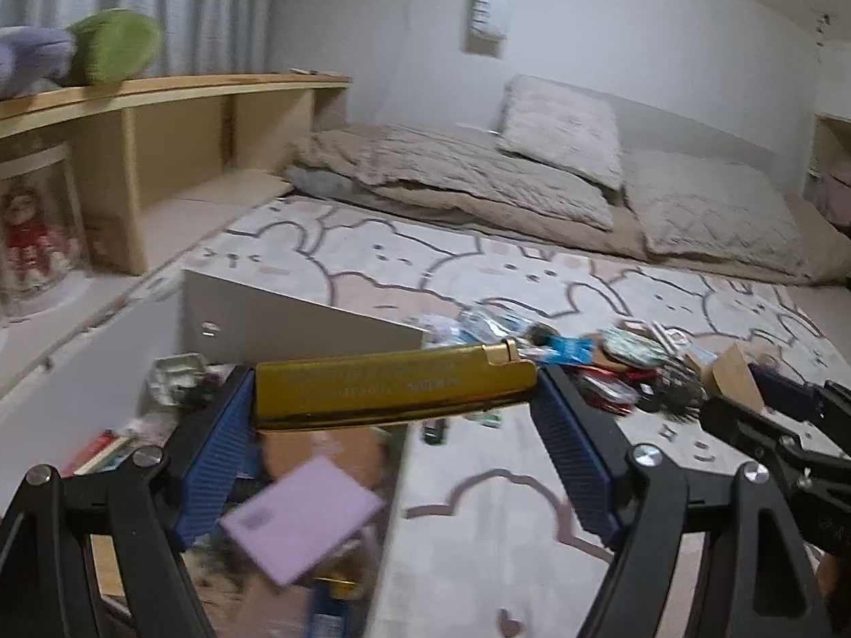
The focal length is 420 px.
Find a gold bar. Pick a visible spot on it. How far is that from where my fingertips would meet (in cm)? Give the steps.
Where the fingertips would meet: at (391, 370), depth: about 13.1 cm
Gold bar: at (402, 385), depth: about 10.7 cm
Ahead = object depth - fingertip depth = 10.7 - 13.1 = -2.4 cm
Right of the fingertips: about 0.3 cm
Down from the fingertips: about -0.2 cm
Straight-line distance = sqrt(ahead^2 + right^2 + down^2) = sqrt((-2.4)^2 + 0.3^2 + (-0.2)^2) = 2.4 cm
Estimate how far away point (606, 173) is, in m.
1.054
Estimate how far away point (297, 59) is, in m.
1.347
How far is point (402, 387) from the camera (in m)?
0.107
